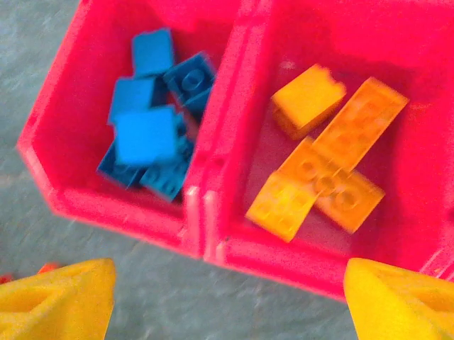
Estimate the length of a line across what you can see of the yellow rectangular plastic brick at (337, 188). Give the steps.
Actual size ≈ 6.3 cm
Edge pixels: (292, 153), (369, 214)
Size in the image = √((369 - 292)² + (214 - 153)²) = 98 px
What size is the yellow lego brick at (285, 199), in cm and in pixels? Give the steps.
Actual size ≈ 3.4 cm
Edge pixels: (267, 229), (296, 182)
Size in the image = √((296 - 267)² + (229 - 182)²) = 55 px
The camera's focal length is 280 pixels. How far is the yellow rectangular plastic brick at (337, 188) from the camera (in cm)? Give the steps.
Depth = focal length · actual size / size in the image = 280 · 6.3 / 98 = 18.0 cm
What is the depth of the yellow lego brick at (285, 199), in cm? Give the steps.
Depth = focal length · actual size / size in the image = 280 · 3.4 / 55 = 17.3 cm
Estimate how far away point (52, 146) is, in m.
0.18
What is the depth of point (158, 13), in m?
0.21
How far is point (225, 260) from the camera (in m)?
0.17
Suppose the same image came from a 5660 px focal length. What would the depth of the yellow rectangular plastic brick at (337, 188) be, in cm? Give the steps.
Depth = focal length · actual size / size in the image = 5660 · 6.3 / 98 = 363.9 cm
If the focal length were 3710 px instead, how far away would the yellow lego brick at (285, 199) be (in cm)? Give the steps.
Depth = focal length · actual size / size in the image = 3710 · 3.4 / 55 = 229.3 cm
